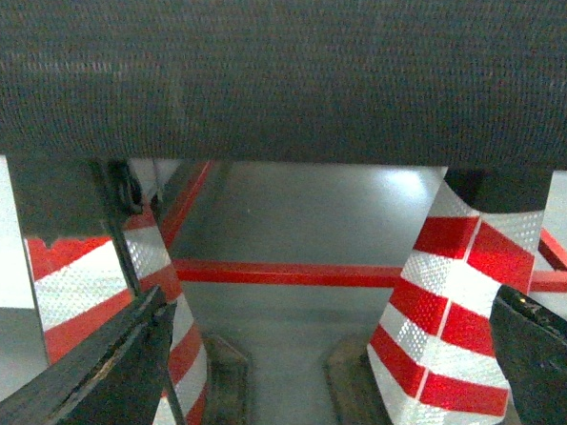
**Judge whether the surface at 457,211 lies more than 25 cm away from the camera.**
Yep.

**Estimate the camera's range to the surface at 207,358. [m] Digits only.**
0.790

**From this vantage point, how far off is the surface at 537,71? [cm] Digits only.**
11.3

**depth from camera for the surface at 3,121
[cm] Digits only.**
12.8

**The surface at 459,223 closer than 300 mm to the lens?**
Nope.

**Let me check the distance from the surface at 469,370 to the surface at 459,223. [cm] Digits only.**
23.7

